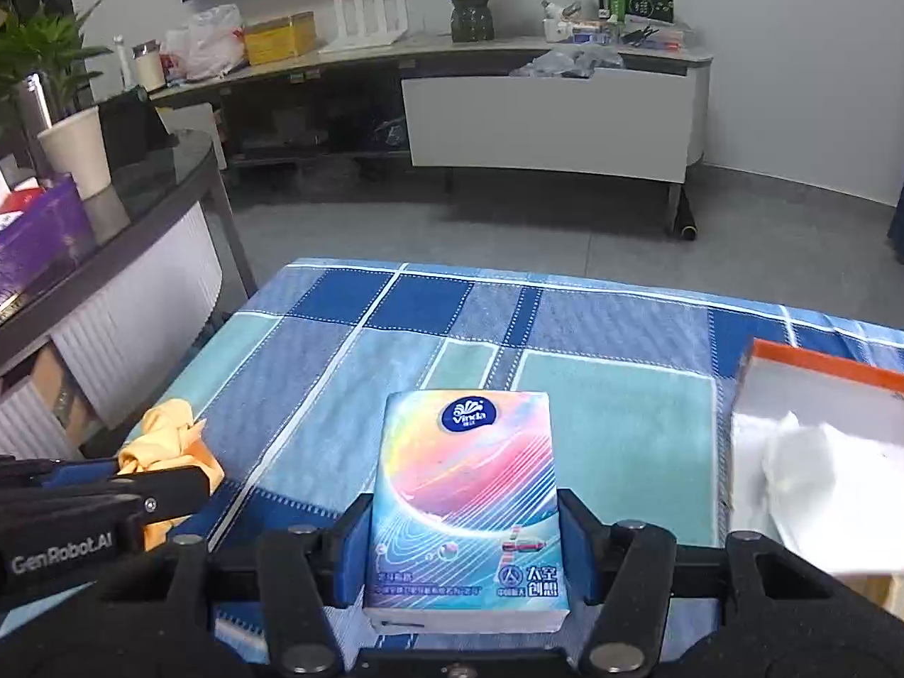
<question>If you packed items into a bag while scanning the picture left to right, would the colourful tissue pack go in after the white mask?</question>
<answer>no</answer>
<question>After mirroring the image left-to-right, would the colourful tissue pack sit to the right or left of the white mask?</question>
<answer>right</answer>
